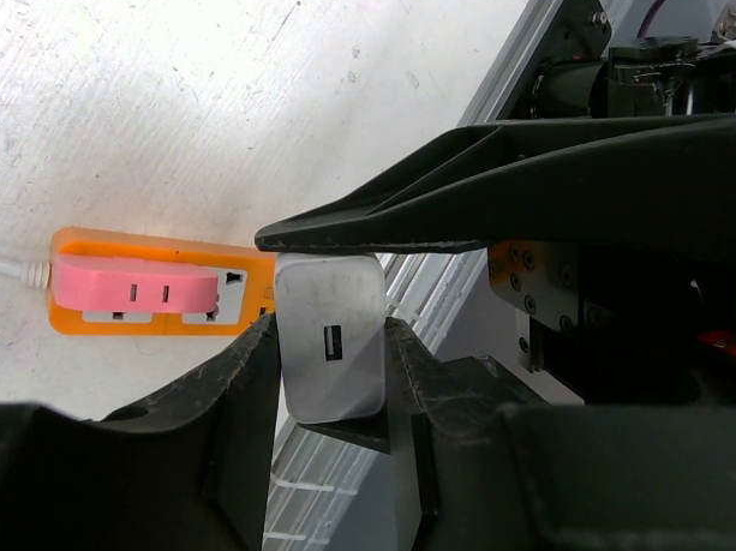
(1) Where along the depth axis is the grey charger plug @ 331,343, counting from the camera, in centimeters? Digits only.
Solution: 14
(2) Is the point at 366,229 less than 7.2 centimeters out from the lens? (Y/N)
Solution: N
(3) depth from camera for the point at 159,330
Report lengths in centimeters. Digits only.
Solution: 25
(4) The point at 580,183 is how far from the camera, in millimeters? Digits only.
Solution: 90
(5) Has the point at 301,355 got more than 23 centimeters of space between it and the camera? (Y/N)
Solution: N
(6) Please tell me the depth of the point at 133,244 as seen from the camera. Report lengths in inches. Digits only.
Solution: 10
